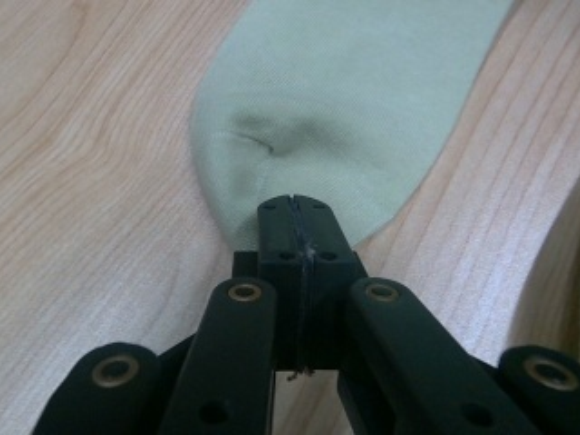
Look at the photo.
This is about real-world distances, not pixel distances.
dist point x=473, y=84 to point x=20, y=77 = 16 centimeters
depth at point x=473, y=84 = 13 centimeters
depth reading for point x=169, y=256 = 11 centimeters
closest between point x=20, y=77 and point x=307, y=287 = Point x=307, y=287
distance from point x=307, y=287 to point x=435, y=122 = 8 centimeters
